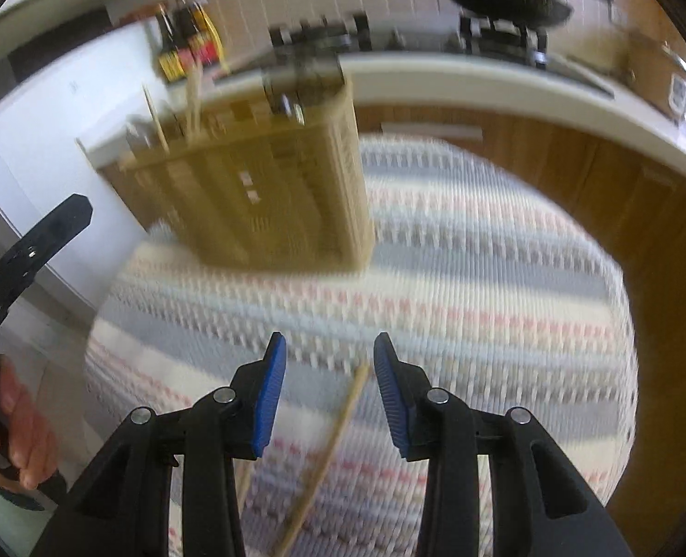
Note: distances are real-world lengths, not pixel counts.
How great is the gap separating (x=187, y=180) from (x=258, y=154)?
65 mm

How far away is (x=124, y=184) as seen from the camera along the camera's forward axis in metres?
0.486

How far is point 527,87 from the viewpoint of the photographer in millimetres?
244

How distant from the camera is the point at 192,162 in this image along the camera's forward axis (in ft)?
0.507

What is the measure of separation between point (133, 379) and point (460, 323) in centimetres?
31.3

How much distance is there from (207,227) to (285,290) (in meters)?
0.088

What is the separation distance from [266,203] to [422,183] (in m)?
0.186

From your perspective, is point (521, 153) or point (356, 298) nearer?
point (356, 298)

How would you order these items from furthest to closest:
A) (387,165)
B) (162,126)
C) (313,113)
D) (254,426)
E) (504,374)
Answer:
(387,165), (162,126), (504,374), (313,113), (254,426)

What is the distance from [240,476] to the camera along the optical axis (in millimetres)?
164

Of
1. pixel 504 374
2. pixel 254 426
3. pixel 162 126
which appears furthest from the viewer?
pixel 162 126

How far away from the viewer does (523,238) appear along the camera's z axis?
9.25 inches

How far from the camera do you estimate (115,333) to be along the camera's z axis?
256 millimetres

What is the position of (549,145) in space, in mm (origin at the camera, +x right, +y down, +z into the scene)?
(321, -202, 316)

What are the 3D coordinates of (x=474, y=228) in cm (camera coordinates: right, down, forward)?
(12.6, -4.7, 25.0)

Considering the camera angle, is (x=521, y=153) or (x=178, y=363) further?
(x=521, y=153)

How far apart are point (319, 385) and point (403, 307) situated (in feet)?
0.291

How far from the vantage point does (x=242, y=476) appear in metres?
0.164

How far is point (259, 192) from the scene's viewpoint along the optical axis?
0.176 meters

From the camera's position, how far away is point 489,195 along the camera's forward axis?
27.1 centimetres

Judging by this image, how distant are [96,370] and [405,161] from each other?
45.8 centimetres

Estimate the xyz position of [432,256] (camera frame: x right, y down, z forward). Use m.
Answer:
(0.079, -0.020, 0.243)

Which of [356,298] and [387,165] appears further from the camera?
[387,165]
